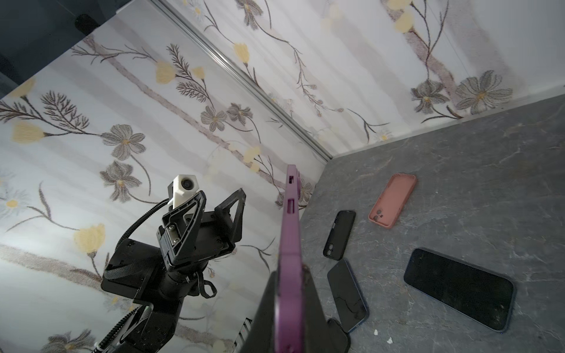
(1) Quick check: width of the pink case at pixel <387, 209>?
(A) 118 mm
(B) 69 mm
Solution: (B)
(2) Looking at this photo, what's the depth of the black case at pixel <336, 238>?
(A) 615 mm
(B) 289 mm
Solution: (A)
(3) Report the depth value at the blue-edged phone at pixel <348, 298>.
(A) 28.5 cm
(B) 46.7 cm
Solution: (B)
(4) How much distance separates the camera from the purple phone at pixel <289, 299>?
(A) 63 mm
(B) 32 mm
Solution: (A)
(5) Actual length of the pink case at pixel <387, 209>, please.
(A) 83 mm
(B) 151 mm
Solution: (B)
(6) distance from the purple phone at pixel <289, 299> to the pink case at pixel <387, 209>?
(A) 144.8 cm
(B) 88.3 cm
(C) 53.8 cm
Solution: (C)
